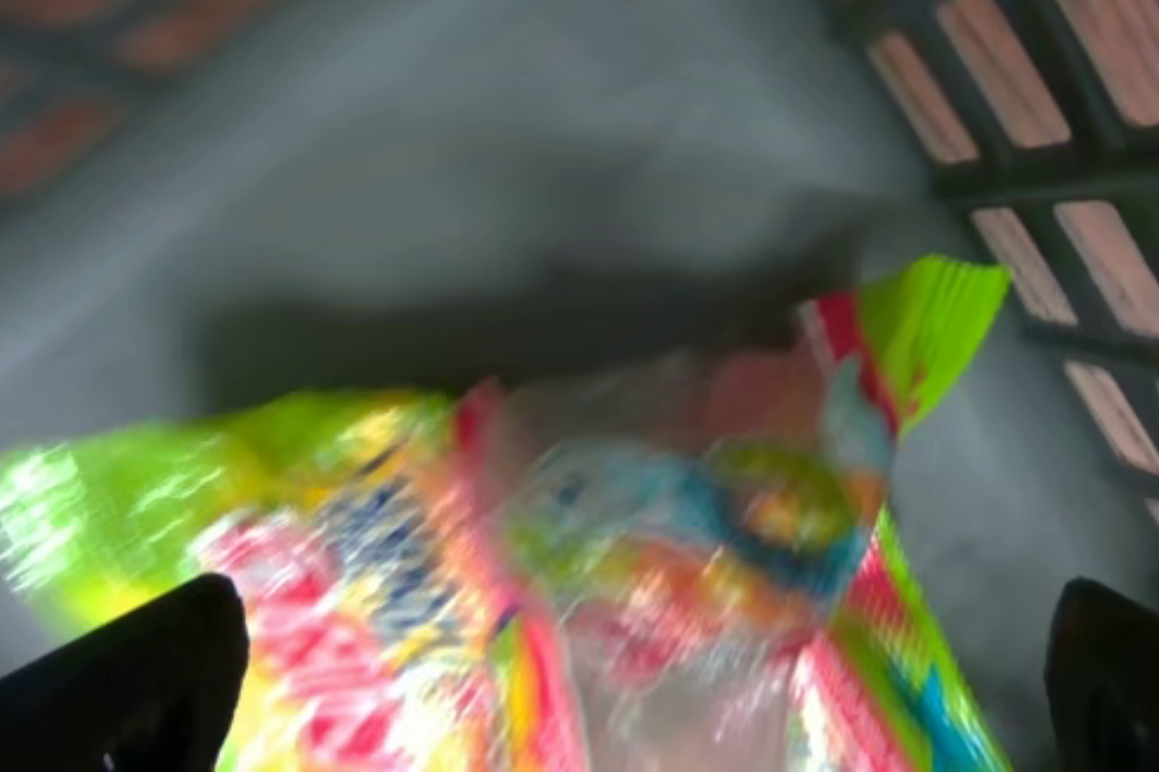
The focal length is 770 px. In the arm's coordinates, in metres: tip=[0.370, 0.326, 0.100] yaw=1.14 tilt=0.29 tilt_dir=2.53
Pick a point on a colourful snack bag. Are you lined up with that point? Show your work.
Colourful snack bag: at (586, 539)
Going straight down, the gripper lands at: (619, 498)
Offset right in the image ≈ -0.006 m
Offset up in the image ≈ -0.007 m
Image right, in the arm's axes = (cos(yaw), sin(yaw)) = (cos(1.14), sin(1.14)) = (0.418, 0.909)
Image up, in the arm's axes = (-sin(yaw), cos(yaw)) = (-0.909, 0.418)
Move = offset right × image right + offset up × image up = -0.006 × (0.418, 0.909) + (-0.007) × (-0.909, 0.418) = (0.004, -0.008) m
Goal = tip + move = (0.370, 0.326) + (0.004, -0.008) = (0.374, 0.318) m
Distance to move = √(0.004² + (-0.008)²) = 0.009 m
Lined up (within 0.02 m)? 0.009 < 0.02, so yes
